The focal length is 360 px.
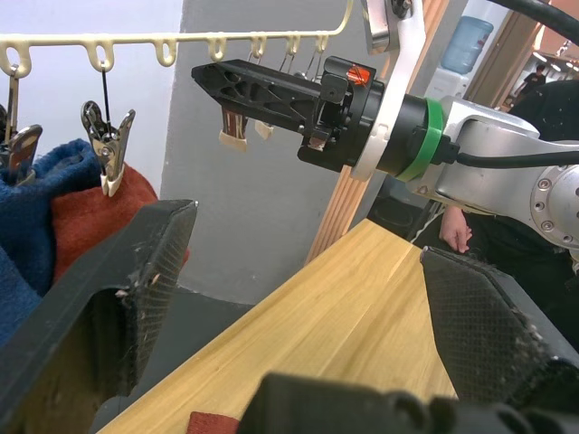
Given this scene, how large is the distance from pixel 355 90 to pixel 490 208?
101mm

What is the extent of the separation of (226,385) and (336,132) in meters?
0.251

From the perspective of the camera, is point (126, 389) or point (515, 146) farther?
point (515, 146)

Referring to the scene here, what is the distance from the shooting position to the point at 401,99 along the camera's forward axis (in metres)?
0.172

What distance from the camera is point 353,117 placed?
17.6cm

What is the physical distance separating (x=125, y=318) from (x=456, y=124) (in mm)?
173

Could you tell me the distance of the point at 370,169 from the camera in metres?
0.187

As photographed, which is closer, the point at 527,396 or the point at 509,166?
the point at 527,396

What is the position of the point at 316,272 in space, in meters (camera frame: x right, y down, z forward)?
(0.037, 0.074, 0.496)

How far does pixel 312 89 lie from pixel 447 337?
0.422ft

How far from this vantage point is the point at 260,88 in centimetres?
17.5

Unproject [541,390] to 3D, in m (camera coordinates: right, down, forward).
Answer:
(0.044, 0.030, 0.062)

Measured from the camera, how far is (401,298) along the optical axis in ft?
1.528

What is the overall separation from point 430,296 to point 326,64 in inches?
4.84

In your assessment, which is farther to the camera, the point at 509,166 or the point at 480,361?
the point at 509,166

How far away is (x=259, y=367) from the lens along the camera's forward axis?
0.346 m

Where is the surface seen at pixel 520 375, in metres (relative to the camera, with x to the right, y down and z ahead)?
(0.042, 0.029, 0.065)

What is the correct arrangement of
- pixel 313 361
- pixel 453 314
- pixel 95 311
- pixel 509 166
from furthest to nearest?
1. pixel 313 361
2. pixel 509 166
3. pixel 453 314
4. pixel 95 311

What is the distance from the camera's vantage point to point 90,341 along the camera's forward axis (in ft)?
0.200

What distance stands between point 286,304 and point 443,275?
1.156 feet

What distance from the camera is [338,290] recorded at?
0.469 m

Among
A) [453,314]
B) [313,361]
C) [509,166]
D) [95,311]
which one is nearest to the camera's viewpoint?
[95,311]

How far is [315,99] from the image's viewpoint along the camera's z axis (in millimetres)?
171
